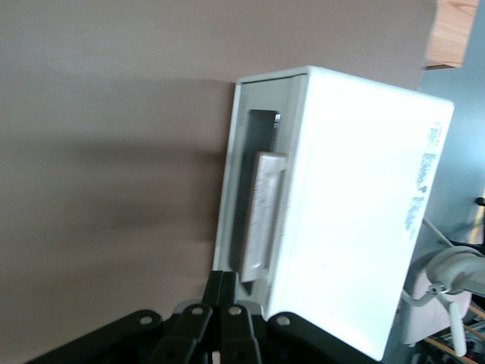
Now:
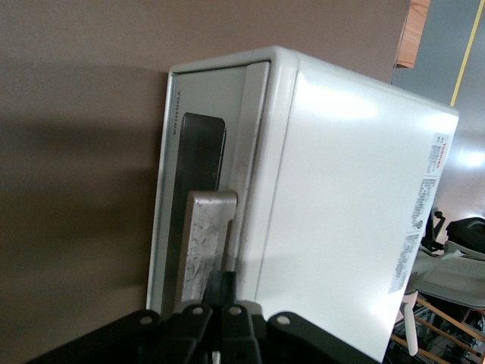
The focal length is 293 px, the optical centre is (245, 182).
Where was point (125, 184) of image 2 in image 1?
[203, 163]
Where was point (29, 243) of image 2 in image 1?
[142, 201]
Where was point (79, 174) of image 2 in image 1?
[174, 155]
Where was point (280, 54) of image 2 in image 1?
[311, 71]
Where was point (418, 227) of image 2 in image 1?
[423, 191]
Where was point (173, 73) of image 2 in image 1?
[240, 83]
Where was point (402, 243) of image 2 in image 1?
[408, 202]
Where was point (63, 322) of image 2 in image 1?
[158, 261]
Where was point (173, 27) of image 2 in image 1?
[239, 50]
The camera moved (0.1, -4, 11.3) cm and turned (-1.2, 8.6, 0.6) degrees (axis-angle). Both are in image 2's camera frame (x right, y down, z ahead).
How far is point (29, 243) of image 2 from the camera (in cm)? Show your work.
In image 1: (142, 201)
Lens distortion: small
Without the rotation = (142, 201) rotated by (1.2, -8.6, -0.6) degrees = (90, 197)
Parallax in x = 90 - 29 = 61 px
Pixels from centre = 90 - 245 = -155 px
Depth = (focal length · move right - pixels from centre · move ahead) / parallax = (293 · 0.1 - (-155) · 11.3) / 61 = (29.3 - (-1751.5)) / 61 = 1780.8 / 61 = 29.2 cm
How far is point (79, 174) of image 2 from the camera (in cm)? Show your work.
In image 1: (174, 155)
Lens distortion: small
Without the rotation = (174, 155) rotated by (1.2, -8.6, -0.6) degrees = (125, 148)
Parallax in x = 125 - 79 = 46 px
Pixels from centre = 125 - 245 = -120 px
Depth = (focal length · move right - pixels from centre · move ahead) / parallax = (293 · 0.1 - (-120) · 11.3) / 46 = (29.3 - (-1356)) / 46 = 1385.3 / 46 = 30.1 cm
